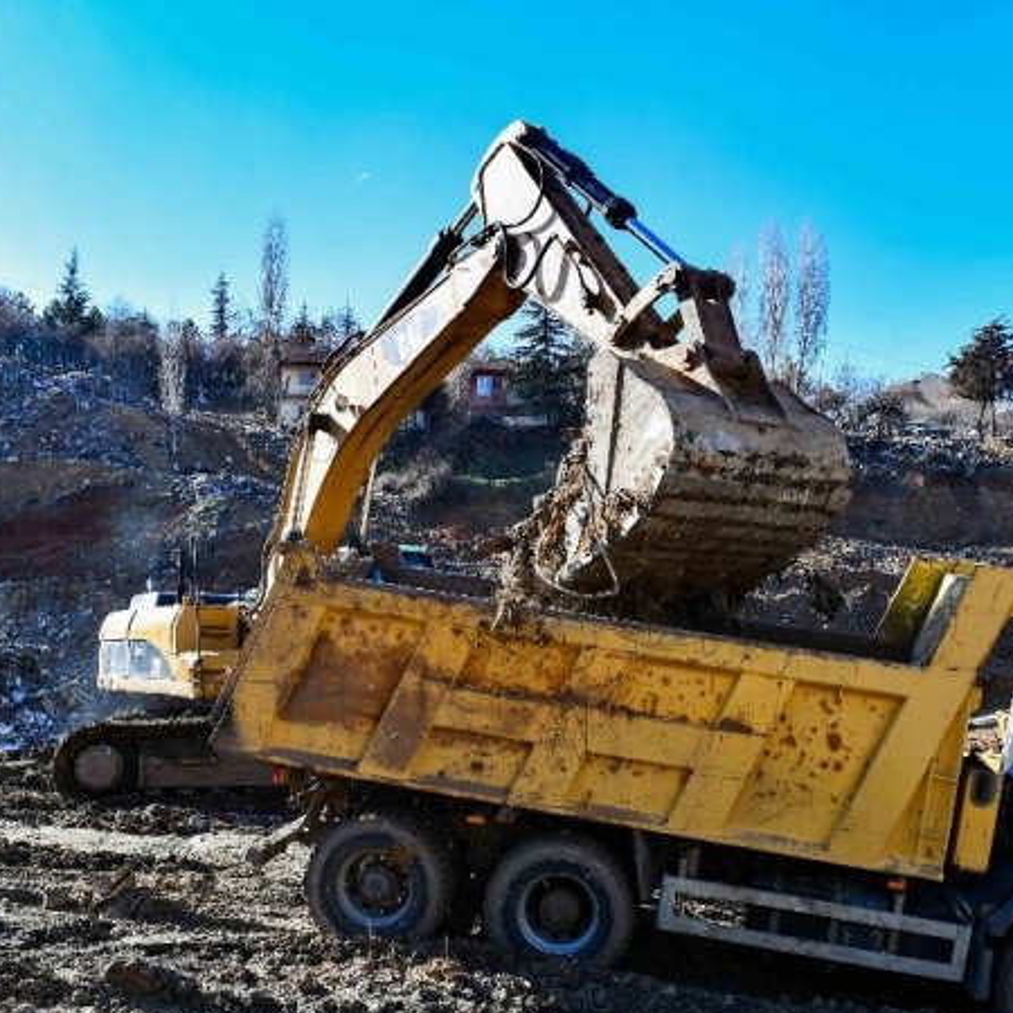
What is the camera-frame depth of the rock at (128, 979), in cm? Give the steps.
Edges: (103, 974), (158, 980)
Physical size parallel to the image plane: about 24.2 cm
Apparent size = sqrt((158 - 103)^2 + (980 - 974)^2) = 55 px
Focal length: about 1280 px
Depth = focal length * physical size / apparent size = 1280 * 24.2 / 55 = 563.2 cm
